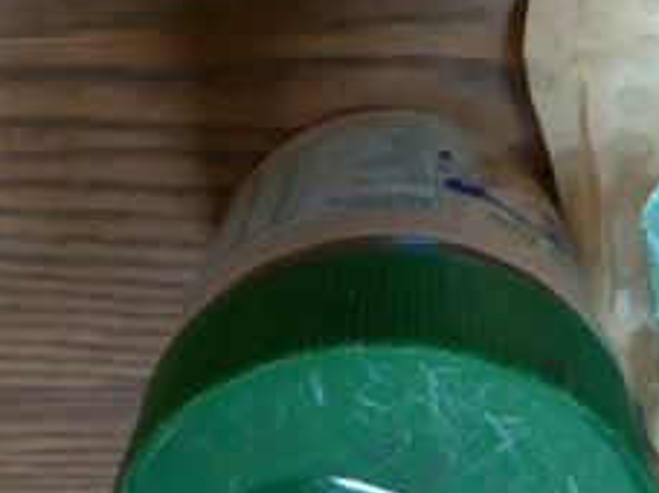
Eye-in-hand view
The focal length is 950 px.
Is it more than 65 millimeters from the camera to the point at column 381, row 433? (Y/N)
Y
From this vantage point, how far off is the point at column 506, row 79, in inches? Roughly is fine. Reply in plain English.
Along the camera's viewing axis, the point at column 506, row 79 is 7 inches out.
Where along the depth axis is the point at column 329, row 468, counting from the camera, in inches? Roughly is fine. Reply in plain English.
From where the picture was taken, the point at column 329, row 468 is about 4 inches away.
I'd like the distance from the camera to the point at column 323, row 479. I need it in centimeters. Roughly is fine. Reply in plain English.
Looking through the camera, the point at column 323, row 479 is about 10 centimeters away.
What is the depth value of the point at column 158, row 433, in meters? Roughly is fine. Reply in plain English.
The point at column 158, row 433 sits 0.10 meters from the camera.
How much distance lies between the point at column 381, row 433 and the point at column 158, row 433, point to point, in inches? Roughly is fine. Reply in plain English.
distance from the point at column 381, row 433 to the point at column 158, row 433 is roughly 1 inch
